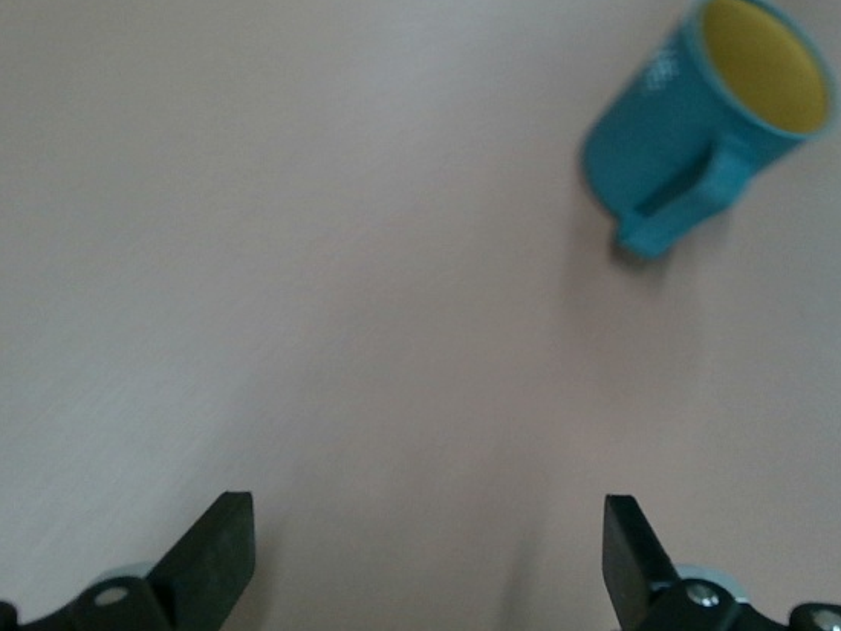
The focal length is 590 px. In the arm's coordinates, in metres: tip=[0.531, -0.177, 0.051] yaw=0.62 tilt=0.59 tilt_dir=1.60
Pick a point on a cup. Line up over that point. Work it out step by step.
Cup: pixel (710, 116)
Spot straight below the gripper: (382, 513)
Error right in the picture ≈ 0.112 m
Error up in the picture ≈ 0.148 m
Picture right, in the arm's axes = (cos(yaw), sin(yaw)) = (cos(0.62), sin(0.62)) = (0.814, 0.581)
Picture up, in the arm's axes = (-sin(yaw), cos(yaw)) = (-0.581, 0.814)
Move = error right × picture right + error up × picture up = 0.112 × (0.814, 0.581) + 0.148 × (-0.581, 0.814) = (0.005, 0.186) m
Goal = tip + move = (0.531, -0.177) + (0.005, 0.186) = (0.536, 0.009) m
Distance to move = √(0.005² + 0.186²) = 0.186 m
Lined up to begin with (within 0.02 m)? 0.186 ≥ 0.02, so no
